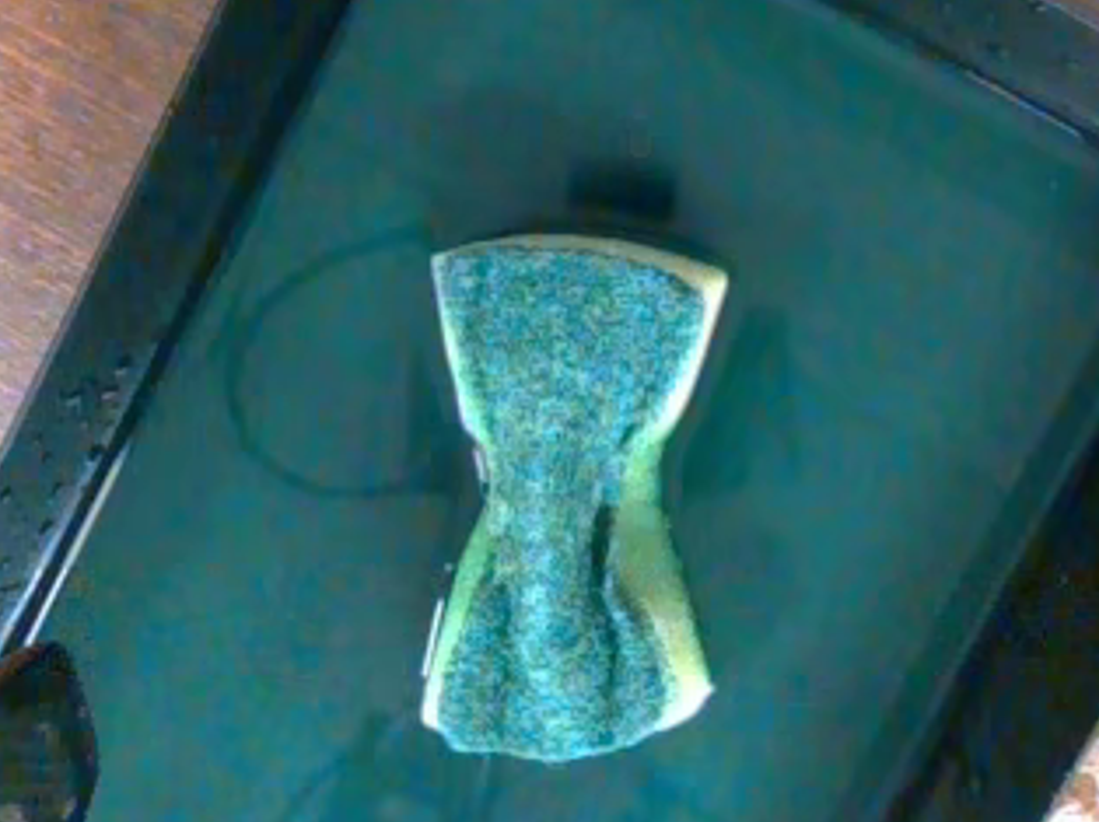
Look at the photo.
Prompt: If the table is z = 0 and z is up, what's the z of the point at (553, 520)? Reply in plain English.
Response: The point at (553, 520) is 1.2 inches above the table.

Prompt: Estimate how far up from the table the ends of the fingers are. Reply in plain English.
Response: The tool tip's height over the table is 5.5 inches.

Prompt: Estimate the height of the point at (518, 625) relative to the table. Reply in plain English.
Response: The point at (518, 625) is 1.1 inches above the table.

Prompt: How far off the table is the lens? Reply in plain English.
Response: The camera is 9.1 inches above the table.

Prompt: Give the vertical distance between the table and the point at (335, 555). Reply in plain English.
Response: Measured up from the table, the point at (335, 555) is at 0.0 inches.

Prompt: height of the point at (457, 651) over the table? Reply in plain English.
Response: Relative to the table, the height of the point at (457, 651) is 1.0 inches.

